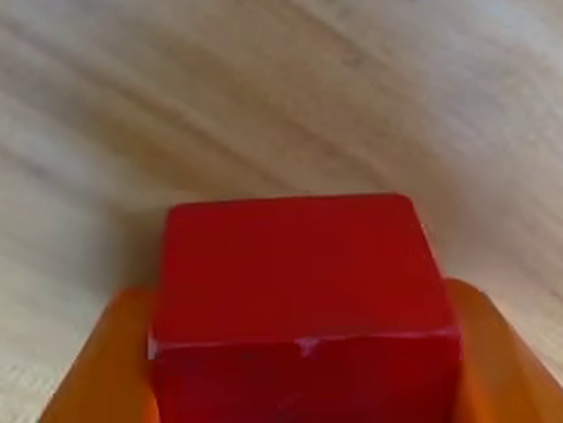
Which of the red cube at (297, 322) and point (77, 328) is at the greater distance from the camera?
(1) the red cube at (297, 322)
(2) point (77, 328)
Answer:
2
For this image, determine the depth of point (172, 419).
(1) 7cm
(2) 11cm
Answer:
2
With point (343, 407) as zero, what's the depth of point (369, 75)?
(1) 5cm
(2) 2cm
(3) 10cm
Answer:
2
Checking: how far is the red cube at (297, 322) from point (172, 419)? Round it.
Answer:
2cm
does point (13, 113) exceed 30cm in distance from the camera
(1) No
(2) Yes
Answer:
1
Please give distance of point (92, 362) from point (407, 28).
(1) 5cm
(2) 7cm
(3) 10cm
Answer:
2
